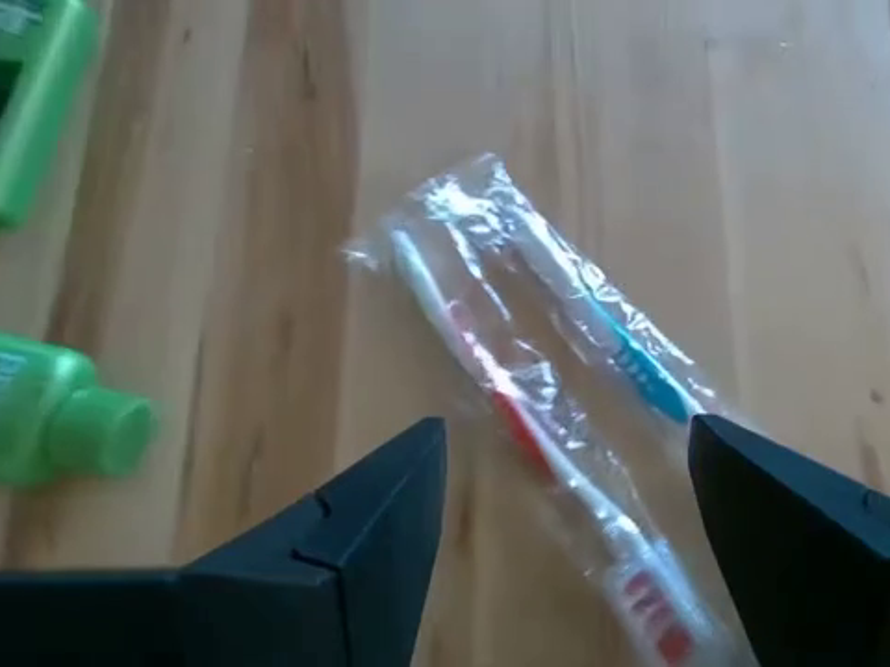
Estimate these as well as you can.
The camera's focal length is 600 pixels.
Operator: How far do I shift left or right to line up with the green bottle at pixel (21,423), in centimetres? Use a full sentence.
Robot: In the left-right direction, the green bottle at pixel (21,423) is displaced from the claw by 13.8 cm to the left.
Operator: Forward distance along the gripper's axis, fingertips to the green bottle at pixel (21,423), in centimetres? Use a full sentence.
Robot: Projected onto the approach axis, the distance from the fingertips to the green bottle at pixel (21,423) comes to 3.7 cm.
